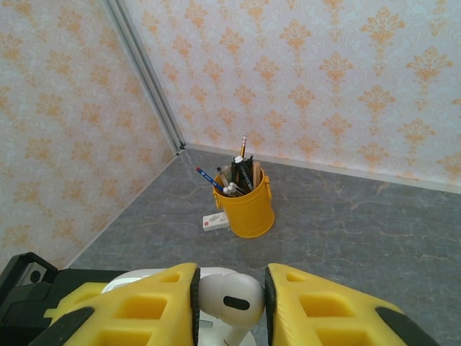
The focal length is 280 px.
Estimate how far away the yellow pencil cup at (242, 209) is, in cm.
51.9
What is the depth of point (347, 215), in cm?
53.0
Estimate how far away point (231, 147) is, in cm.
81.6
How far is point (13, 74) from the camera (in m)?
0.541
